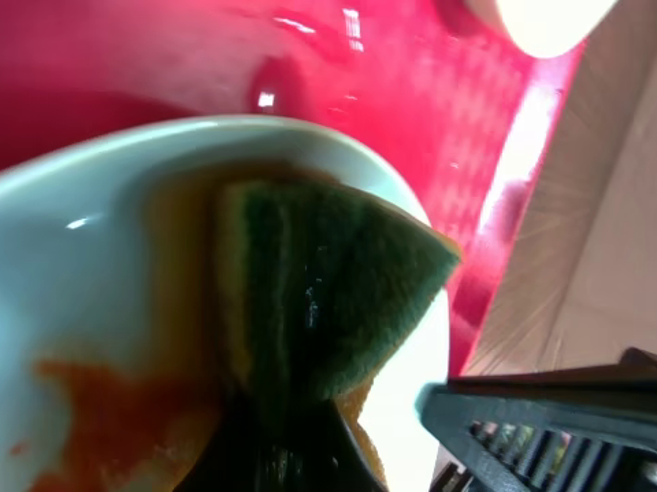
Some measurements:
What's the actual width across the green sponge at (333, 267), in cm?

4.5

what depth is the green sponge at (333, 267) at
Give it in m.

0.092

